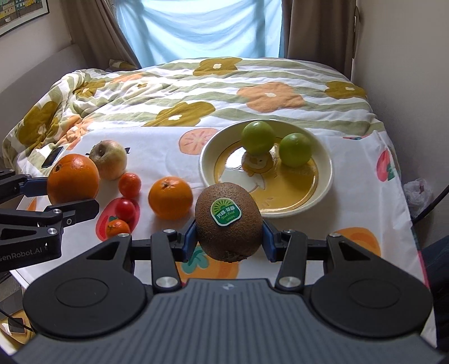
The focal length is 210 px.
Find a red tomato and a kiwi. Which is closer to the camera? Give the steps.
Red tomato: pixel (125, 210), depth ≈ 27.1 cm
Kiwi: pixel (234, 242), depth ≈ 11.5 cm
Compare the depths: 11.5 < 27.1
Answer: kiwi
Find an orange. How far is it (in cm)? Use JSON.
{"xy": [73, 180], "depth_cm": 13.7}
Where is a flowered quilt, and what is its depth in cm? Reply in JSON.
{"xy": [212, 91], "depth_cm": 87.6}
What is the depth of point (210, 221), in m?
0.121
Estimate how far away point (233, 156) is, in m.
0.344
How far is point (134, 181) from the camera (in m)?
0.299
